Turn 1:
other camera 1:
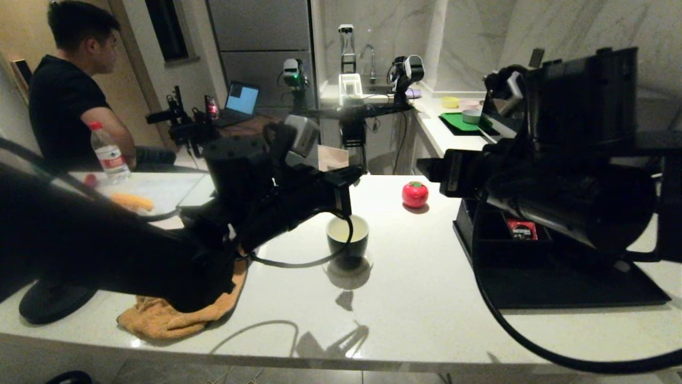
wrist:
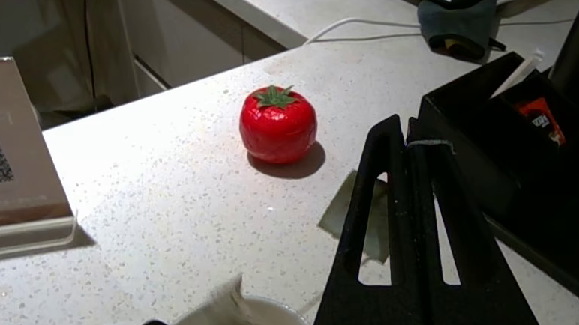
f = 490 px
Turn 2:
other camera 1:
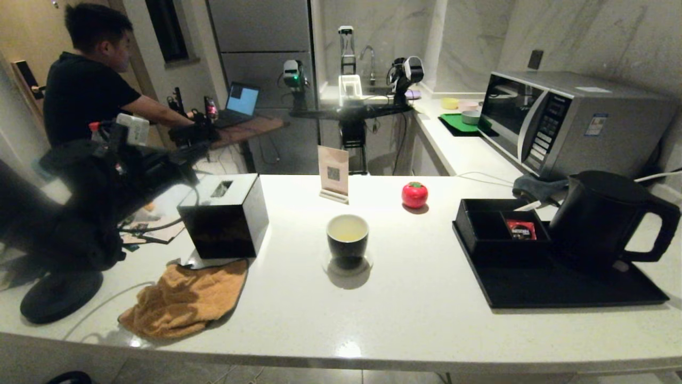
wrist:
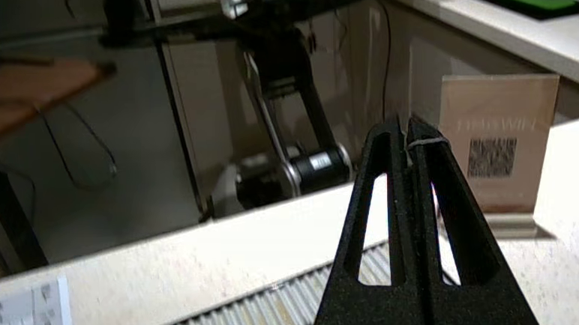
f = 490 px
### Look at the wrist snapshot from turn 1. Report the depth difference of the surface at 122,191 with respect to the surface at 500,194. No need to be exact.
Looks like 70 mm.

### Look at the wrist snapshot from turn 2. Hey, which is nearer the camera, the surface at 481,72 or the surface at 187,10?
That would be the surface at 481,72.

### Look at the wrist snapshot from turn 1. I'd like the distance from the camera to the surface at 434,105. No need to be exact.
Its depth is about 437 mm.

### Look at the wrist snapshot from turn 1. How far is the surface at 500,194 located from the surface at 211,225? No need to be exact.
About 260 mm.

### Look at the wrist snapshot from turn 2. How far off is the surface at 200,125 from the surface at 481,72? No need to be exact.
It comes to 1052 mm.

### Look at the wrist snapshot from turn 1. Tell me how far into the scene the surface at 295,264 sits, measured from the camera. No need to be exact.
About 417 mm from the camera.

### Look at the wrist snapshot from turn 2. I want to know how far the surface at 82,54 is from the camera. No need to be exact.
1538 mm, roughly.

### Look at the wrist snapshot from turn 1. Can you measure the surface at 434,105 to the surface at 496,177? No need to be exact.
About 86 mm, straight-line.

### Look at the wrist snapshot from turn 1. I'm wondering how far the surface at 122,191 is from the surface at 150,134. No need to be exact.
The distance is about 86 mm.

